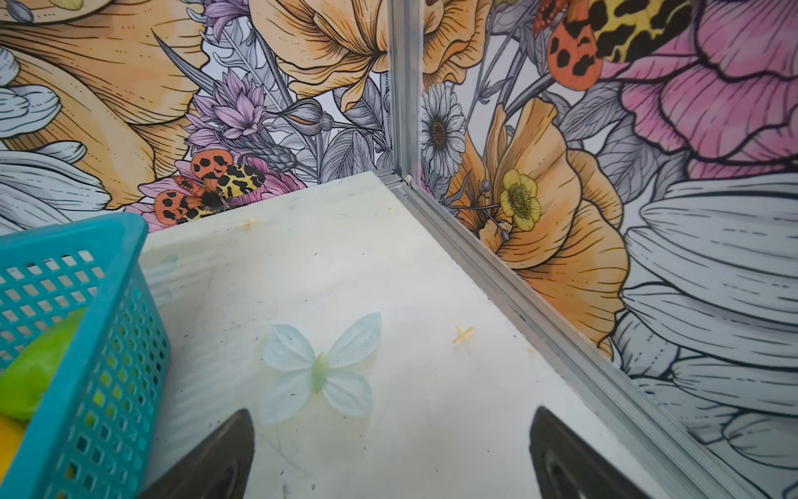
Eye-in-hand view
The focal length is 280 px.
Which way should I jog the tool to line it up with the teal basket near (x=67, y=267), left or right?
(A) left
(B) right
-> A
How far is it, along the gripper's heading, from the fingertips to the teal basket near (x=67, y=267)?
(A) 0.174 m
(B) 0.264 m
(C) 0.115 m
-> C
